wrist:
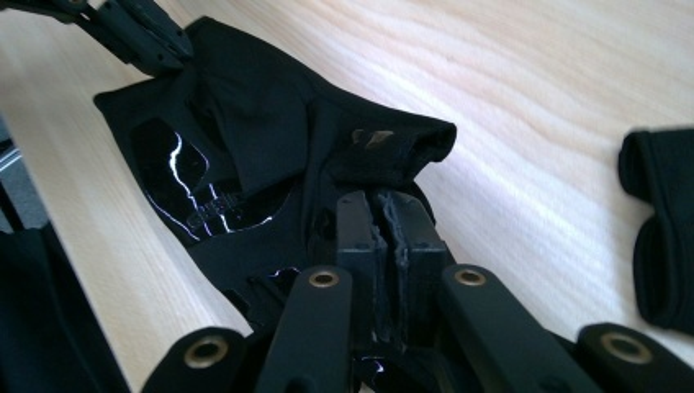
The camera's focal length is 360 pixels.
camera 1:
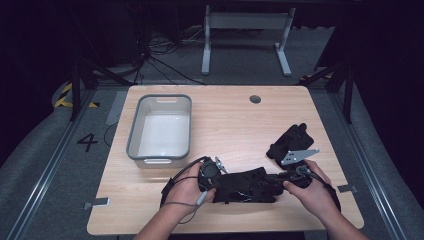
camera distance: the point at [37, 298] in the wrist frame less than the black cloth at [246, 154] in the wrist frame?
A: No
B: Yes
A
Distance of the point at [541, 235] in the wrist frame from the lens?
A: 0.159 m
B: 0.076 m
A
